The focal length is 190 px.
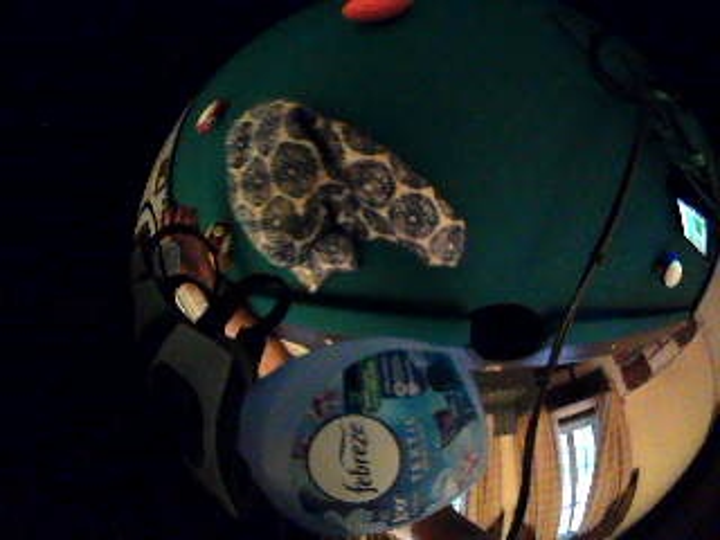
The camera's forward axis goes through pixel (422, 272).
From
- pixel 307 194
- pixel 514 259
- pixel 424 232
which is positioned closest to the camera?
pixel 307 194

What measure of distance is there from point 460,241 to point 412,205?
0.044m

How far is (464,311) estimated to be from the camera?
234mm

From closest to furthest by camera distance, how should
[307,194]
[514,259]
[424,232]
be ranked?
[307,194]
[424,232]
[514,259]

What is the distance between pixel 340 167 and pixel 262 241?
77 mm

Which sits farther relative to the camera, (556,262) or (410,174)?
(556,262)

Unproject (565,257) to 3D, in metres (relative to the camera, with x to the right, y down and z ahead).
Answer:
(0.158, -0.016, 0.162)

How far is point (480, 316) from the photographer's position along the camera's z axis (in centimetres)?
22.8

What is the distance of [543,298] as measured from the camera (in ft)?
0.661

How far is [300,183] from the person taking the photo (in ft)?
0.285

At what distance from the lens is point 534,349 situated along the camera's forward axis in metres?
0.236

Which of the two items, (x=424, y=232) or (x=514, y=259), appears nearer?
(x=424, y=232)

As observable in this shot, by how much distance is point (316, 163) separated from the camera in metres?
0.084

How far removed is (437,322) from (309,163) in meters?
0.201

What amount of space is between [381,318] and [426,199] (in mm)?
158

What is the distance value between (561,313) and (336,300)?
32.8cm

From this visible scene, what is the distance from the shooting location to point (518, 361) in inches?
9.56

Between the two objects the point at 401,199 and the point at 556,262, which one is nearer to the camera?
the point at 401,199

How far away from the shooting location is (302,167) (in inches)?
3.25

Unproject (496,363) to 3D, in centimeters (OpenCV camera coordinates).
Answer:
(11.3, 14.0, 24.6)

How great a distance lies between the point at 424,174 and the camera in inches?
5.51

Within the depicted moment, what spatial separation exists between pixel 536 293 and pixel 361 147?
0.768ft

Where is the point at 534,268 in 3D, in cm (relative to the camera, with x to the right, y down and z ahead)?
(12.5, -0.4, 18.1)
